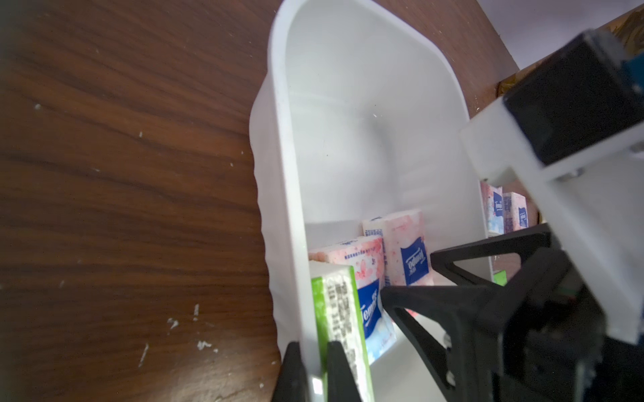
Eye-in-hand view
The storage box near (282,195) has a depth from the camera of 8.3 cm.
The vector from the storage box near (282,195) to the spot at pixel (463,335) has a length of 10.0 cm.
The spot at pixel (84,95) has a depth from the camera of 9.7 cm.
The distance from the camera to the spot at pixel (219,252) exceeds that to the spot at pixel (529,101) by 4.1 cm.
